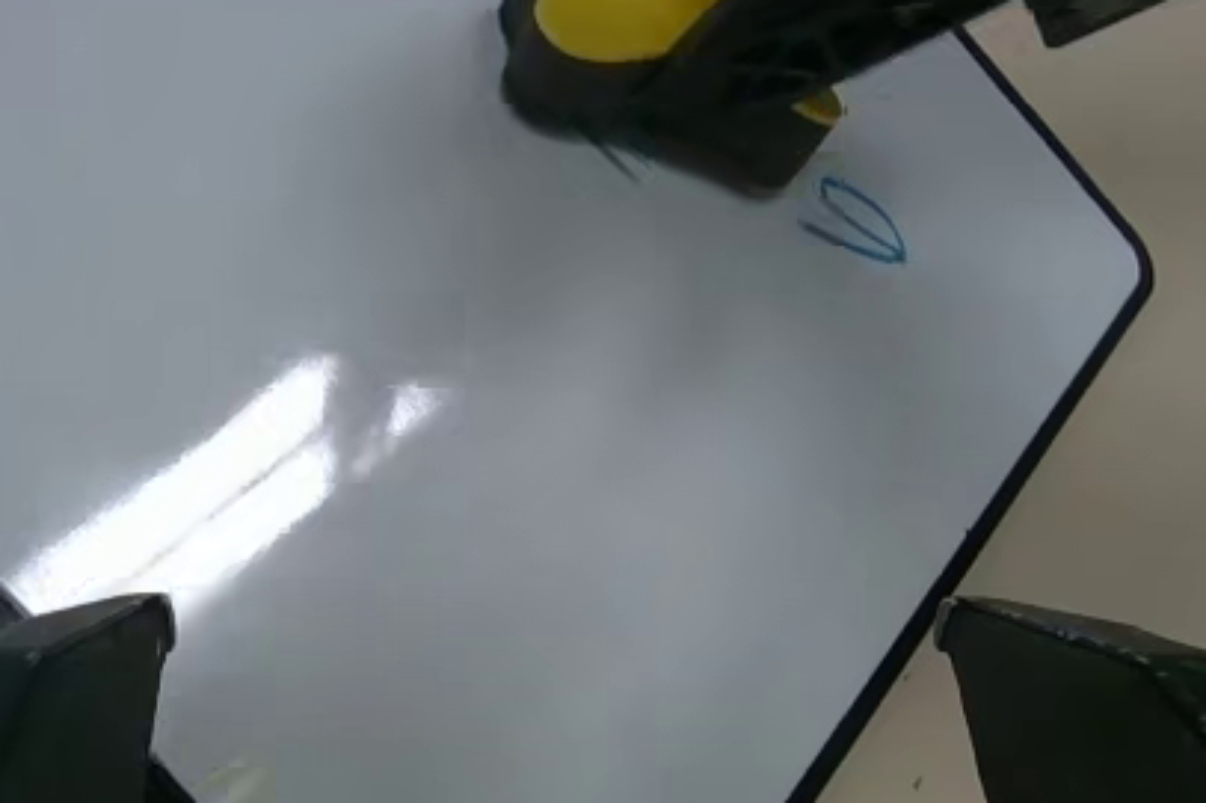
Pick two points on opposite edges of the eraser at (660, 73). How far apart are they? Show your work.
Physical size ≈ 6.6 cm
Edge pixels: (503, 5), (818, 142)
Size in the image = √((818 - 503)² + (142 - 5)²) = 344 px
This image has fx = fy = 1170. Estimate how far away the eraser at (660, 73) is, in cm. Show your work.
Depth = focal length × physical size / size in the image = 1170 × 6.6 / 344 = 22.4 cm
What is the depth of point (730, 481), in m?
0.22
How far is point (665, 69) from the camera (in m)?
0.21
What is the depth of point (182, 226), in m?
0.18
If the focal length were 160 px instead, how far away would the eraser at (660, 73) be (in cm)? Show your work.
Depth = focal length × physical size / size in the image = 160 × 6.6 / 344 = 3.1 cm
